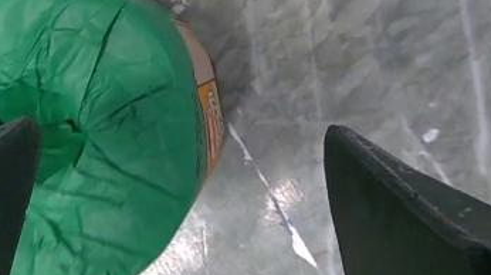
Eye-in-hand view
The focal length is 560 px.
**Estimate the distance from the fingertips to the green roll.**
4.8 centimeters

